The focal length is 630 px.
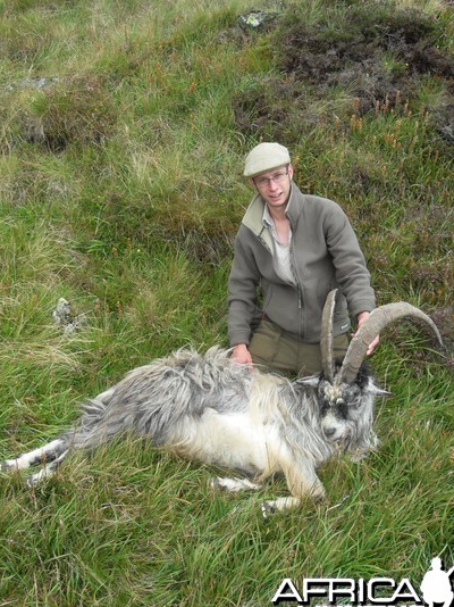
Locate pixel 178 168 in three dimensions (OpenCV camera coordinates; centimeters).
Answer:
(-45, -126, 589)

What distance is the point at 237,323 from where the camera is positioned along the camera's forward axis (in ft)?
15.4

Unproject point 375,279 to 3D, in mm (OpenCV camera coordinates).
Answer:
(1209, -200, 5152)

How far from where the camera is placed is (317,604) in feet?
10.0

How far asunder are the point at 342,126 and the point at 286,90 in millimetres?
833

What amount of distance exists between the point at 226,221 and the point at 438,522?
3.07m

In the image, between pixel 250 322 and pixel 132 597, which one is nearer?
pixel 132 597

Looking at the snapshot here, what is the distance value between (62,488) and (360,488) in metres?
1.66

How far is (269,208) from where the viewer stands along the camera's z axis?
444 centimetres

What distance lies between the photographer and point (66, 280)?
5.20 m

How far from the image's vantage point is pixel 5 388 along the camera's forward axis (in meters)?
3.97

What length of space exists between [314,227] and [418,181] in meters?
2.06

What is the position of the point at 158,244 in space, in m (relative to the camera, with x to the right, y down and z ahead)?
(-0.61, -0.52, 5.59)

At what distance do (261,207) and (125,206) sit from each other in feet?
5.74

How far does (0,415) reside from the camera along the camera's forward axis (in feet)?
12.5

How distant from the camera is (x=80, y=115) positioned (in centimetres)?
655

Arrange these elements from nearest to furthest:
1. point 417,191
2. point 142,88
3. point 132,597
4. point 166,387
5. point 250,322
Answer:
point 132,597 → point 166,387 → point 250,322 → point 417,191 → point 142,88

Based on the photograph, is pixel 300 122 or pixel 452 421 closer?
pixel 452 421

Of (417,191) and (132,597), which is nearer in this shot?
(132,597)

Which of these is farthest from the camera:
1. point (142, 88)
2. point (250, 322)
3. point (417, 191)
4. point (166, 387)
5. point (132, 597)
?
point (142, 88)

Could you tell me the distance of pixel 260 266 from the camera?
181 inches

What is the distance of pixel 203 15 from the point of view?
807cm

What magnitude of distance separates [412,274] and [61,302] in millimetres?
2821
